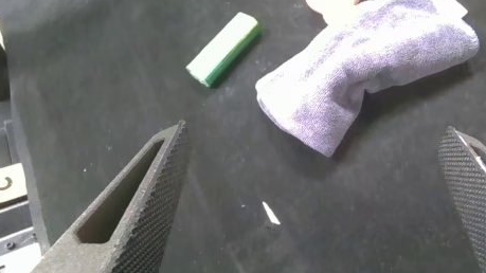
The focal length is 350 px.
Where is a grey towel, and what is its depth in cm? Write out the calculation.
Location: (405, 39)
Edge pixels: (278, 126), (446, 8)
Apparent span = √((446 - 278)² + (126 - 8)²) = 205 px
True span ≈ 16.4 cm
Depth = focal length × true span / apparent span = 350 × 16.4 / 205 = 28.0 cm
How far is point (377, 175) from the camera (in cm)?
26.1
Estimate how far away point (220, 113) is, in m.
0.33
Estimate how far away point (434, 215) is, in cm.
23.8
